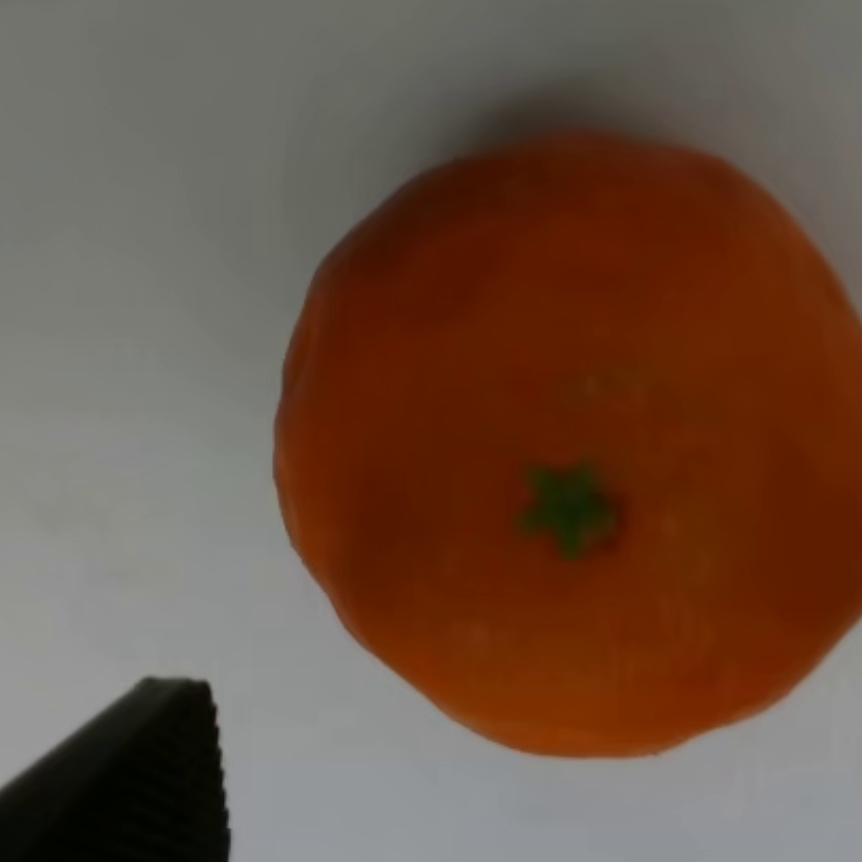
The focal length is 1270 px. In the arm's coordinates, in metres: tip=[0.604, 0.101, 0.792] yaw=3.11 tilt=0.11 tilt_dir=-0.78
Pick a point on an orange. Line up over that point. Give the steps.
Orange: at (588, 439)
Spot straight below the gripper: (636, 660)
Error right in the picture ≈ -0.005 m
Error up in the picture ≈ 0.024 m
Picture right, in the arm's axes = (cos(yaw), sin(yaw)) = (cos(3.11), sin(3.11)) = (-1.000, 0.032)
Picture up, in the arm's axes = (-sin(yaw), cos(yaw)) = (-0.032, -1.000)
Move = error right × picture right + error up × picture up = -0.005 × (-1.000, 0.032) + 0.024 × (-0.032, -1.000) = (0.004, -0.024) m
Target = tip + move = (0.604, 0.101) + (0.004, -0.024) = (0.608, 0.077) m
Distance to move = √(0.004² + (-0.024)²) = 0.024 m
Lined up to begin with (within 0.02 m)? 0.024 ≥ 0.02, so no
